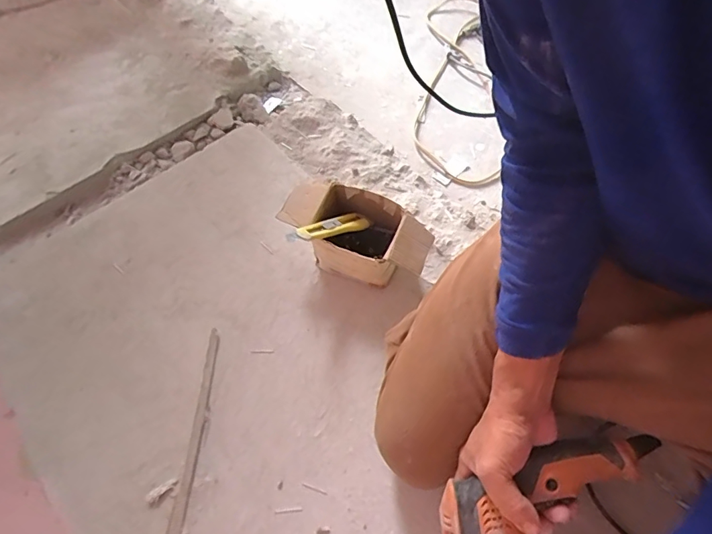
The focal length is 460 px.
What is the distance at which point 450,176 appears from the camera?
0.89 m

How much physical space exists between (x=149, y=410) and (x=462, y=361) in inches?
17.38

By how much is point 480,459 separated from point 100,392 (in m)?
0.52

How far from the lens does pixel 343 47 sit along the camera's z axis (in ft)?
3.62

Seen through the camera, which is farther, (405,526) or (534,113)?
(405,526)

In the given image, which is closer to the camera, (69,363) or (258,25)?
(69,363)

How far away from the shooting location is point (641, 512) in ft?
1.85

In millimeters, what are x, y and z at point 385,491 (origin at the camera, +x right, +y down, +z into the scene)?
(40, 287, 601)

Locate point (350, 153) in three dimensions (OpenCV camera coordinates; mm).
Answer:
(-8, -214, 871)

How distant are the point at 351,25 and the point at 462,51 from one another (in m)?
0.28

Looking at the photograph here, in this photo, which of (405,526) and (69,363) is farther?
(69,363)

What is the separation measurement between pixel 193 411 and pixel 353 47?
86.4 cm

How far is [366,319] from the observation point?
722mm

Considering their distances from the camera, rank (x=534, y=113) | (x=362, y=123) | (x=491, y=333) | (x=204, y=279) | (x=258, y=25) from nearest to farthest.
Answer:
(x=534, y=113) → (x=491, y=333) → (x=204, y=279) → (x=362, y=123) → (x=258, y=25)

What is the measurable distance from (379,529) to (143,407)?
352mm

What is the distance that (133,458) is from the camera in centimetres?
63.2

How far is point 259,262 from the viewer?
0.79 metres

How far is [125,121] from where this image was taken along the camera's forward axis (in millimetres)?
977

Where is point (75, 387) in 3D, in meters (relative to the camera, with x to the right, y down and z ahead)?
(-0.383, 0.165, 0.676)

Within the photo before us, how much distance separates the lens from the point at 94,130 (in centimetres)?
95.5

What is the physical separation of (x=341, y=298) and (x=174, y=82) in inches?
25.82

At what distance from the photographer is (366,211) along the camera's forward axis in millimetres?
756

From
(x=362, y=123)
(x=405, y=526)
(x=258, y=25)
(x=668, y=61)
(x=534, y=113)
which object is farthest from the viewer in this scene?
(x=258, y=25)
